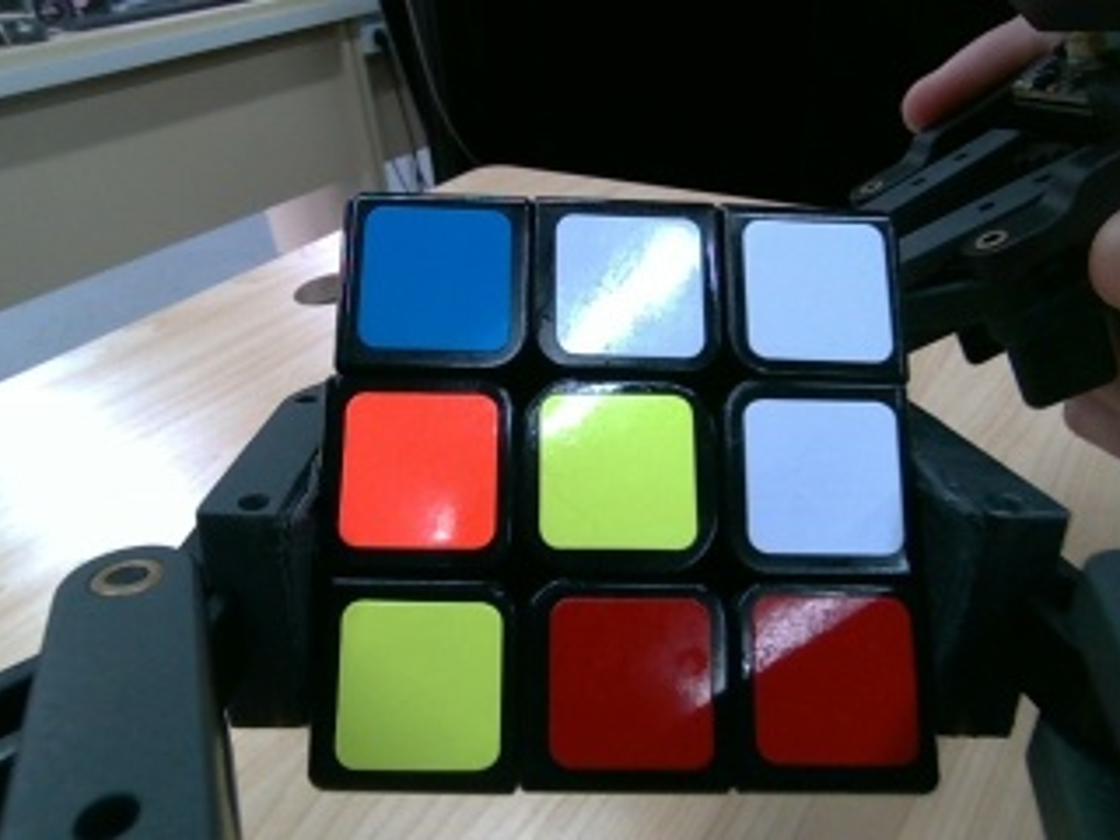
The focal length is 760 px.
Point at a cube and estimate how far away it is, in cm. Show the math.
Pixel: (617, 491)
Endpoints: (320, 491), (911, 491)
Size in the image = 911 - 320 = 591 px
Actual size ≈ 5.9 cm
Depth = focal length · actual size / size in the image = 760 · 5.9 / 591 = 7.6 cm
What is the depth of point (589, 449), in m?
0.076
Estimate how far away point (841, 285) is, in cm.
7.9
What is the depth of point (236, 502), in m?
0.074
